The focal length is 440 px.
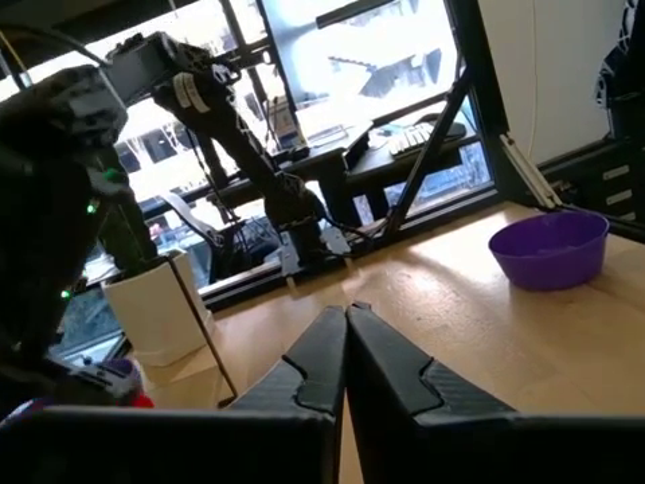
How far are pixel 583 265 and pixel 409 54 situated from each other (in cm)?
292.0

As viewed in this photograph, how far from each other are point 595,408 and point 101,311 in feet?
10.638

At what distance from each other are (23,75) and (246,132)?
9.022ft

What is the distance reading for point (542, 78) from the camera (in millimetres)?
2636

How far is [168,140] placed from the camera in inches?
118.95

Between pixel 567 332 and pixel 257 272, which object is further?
pixel 257 272

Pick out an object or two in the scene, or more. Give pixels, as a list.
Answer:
- lone purple bowl (550, 249)

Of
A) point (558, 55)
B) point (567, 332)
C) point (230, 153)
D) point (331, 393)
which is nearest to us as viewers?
point (331, 393)

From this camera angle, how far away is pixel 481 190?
79.3 cm

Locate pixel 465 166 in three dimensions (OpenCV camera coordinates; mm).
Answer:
(336, -179, 1039)

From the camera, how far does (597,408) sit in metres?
0.310

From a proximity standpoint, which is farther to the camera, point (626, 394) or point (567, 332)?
point (567, 332)

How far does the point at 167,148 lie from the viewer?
9.959 ft

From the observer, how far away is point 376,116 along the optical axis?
3.105 meters

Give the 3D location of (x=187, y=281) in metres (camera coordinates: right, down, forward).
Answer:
(-0.193, 0.057, 0.613)

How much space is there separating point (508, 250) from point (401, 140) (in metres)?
0.845

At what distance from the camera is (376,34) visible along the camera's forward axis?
2989mm

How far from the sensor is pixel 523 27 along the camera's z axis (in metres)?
2.570
